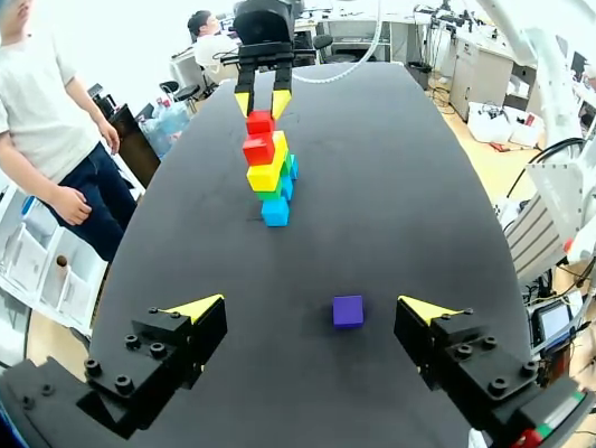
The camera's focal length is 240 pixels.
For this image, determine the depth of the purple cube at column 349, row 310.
0.229 m.
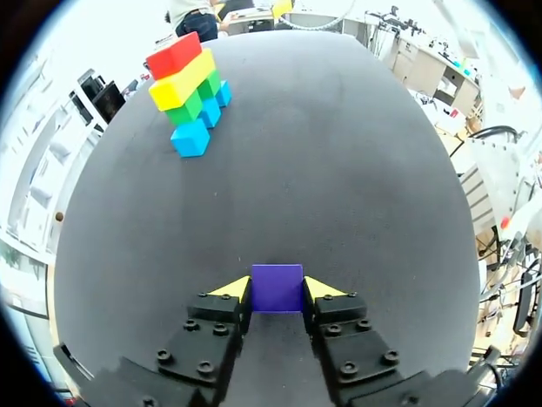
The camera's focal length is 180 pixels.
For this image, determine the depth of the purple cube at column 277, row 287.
0.101 m.
